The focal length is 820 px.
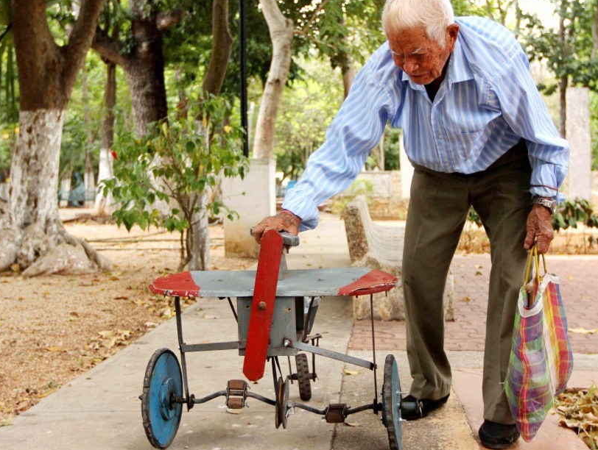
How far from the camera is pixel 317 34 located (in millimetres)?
16383

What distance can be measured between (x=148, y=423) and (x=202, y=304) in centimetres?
424

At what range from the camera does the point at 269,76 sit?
15.1 metres

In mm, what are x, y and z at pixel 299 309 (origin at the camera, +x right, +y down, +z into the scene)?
(1, 334, 3235)

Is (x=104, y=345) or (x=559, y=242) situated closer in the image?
(x=104, y=345)

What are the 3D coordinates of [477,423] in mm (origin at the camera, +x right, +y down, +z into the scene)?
(802, 895, 3667)

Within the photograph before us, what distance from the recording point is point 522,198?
11.1 ft

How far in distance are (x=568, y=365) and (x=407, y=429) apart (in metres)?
0.78

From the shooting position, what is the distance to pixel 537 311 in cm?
305

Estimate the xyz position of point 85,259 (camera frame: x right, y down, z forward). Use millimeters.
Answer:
(-2455, 403, 9403)

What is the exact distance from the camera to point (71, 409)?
3.98 meters

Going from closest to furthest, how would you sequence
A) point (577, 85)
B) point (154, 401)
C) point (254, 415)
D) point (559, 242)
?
point (154, 401)
point (254, 415)
point (559, 242)
point (577, 85)

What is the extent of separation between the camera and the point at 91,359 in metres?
5.36

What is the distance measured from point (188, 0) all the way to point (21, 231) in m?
7.88

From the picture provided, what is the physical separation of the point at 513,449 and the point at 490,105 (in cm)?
142

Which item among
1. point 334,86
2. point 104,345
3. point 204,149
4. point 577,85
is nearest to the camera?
point 104,345

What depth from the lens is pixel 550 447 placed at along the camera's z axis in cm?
339

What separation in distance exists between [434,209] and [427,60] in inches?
32.2

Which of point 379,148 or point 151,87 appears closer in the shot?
point 151,87

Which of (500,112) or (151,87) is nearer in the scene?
(500,112)

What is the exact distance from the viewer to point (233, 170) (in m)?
8.70

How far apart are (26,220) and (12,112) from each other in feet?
5.97

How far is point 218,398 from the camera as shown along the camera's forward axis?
13.6ft
